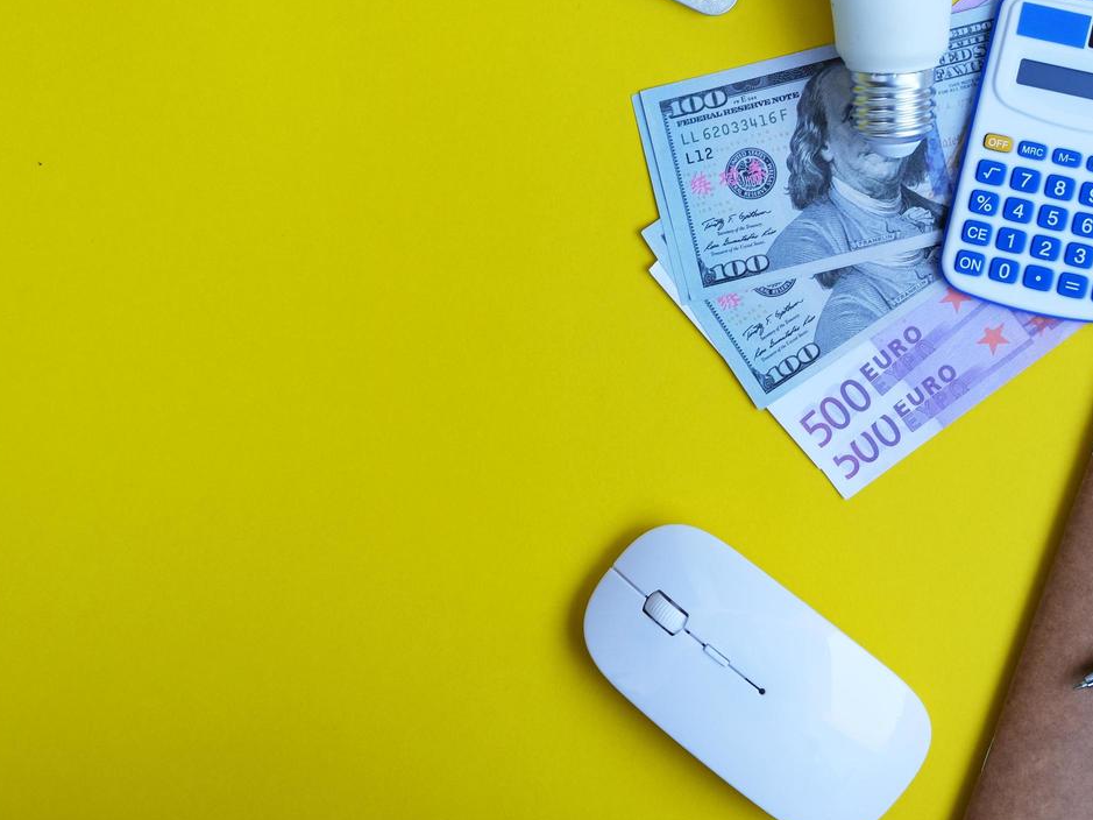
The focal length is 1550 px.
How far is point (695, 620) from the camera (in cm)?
45.7
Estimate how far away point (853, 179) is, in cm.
46.9
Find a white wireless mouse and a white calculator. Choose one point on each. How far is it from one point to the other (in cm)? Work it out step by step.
White wireless mouse: at (754, 681), depth: about 45.4 cm
White calculator: at (1065, 156), depth: about 46.1 cm
Offset in the image plane: about 18.1 cm
Depth offset = 46.1 - 45.4 = 0.7 cm
Straight-line distance = sqrt(offset in the image plane^2 + depth offset^2) = sqrt(18.1^2 + 0.7^2) = 18.1 cm
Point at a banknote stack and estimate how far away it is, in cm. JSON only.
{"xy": [867, 237], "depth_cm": 46.9}
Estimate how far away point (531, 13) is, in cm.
46.8
